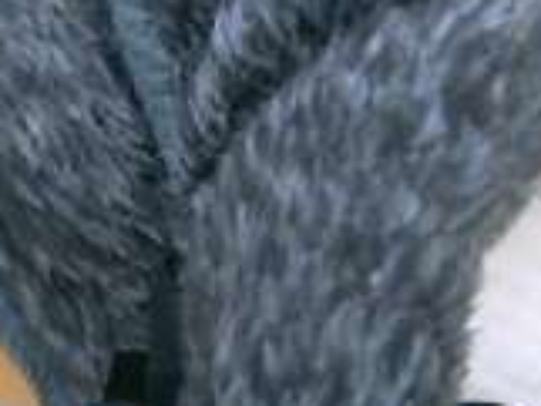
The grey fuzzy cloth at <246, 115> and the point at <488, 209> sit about 3.0cm from each other.
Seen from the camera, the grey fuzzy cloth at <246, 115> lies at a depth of 8.8cm.
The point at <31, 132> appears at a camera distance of 9.7cm.
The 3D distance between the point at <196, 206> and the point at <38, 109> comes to 2.9cm.
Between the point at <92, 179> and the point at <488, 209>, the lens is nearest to the point at <488, 209>.
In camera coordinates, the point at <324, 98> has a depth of 8.1cm.
